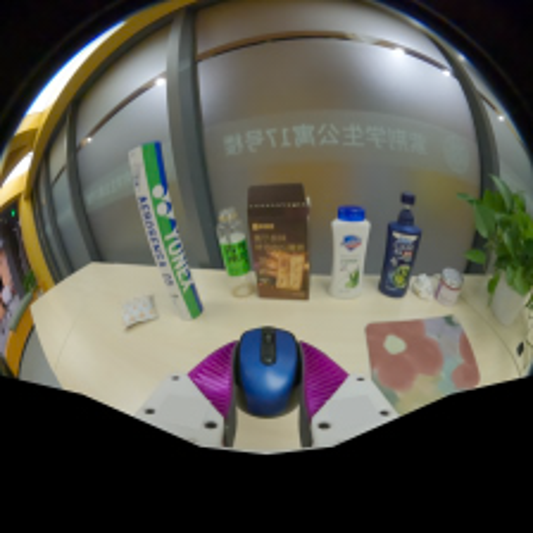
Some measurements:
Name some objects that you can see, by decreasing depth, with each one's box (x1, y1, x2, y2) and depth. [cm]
- small white packet: [121, 295, 157, 328], 45.6 cm
- clear plastic bottle: [217, 207, 255, 297], 43.0 cm
- crumpled white tissue: [412, 274, 433, 300], 40.1 cm
- brown box: [247, 183, 309, 300], 38.1 cm
- white bottle: [328, 205, 371, 300], 37.3 cm
- dark blue bottle: [378, 193, 421, 297], 35.2 cm
- shuttlecock tube: [128, 143, 202, 319], 30.4 cm

